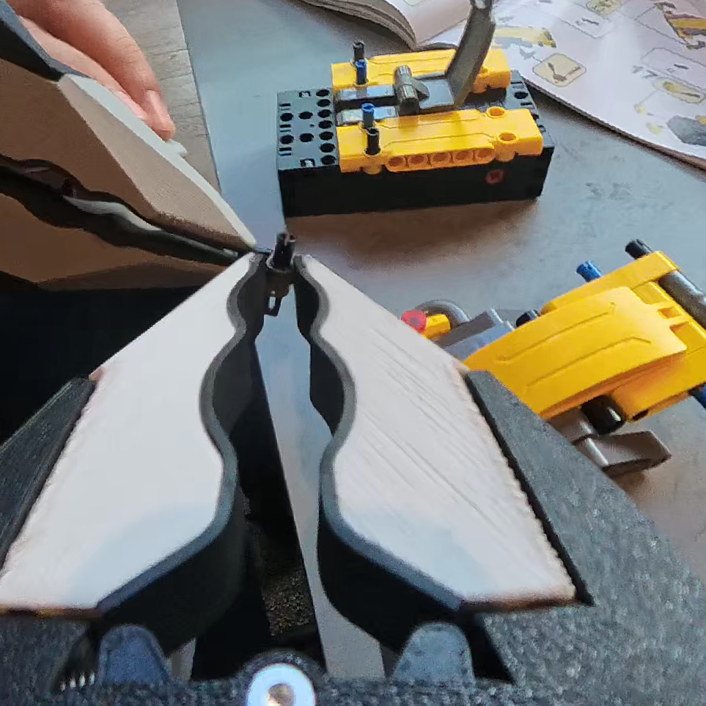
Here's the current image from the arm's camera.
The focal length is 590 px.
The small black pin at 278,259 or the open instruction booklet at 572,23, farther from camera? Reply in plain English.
Between the small black pin at 278,259 and the open instruction booklet at 572,23, the one lying at greater depth is the open instruction booklet.
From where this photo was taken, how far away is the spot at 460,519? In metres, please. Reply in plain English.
The depth of the spot at 460,519 is 0.076 metres.
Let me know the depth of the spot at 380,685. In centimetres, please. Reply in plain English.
The spot at 380,685 appears at a camera distance of 5.5 centimetres.
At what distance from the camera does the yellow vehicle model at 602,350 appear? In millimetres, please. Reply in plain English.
The camera sees the yellow vehicle model at 602,350 at a depth of 163 millimetres.
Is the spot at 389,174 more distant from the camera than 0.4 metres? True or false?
False
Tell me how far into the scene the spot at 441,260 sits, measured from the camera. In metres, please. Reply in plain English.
From where the picture was taken, the spot at 441,260 is about 0.227 metres away.
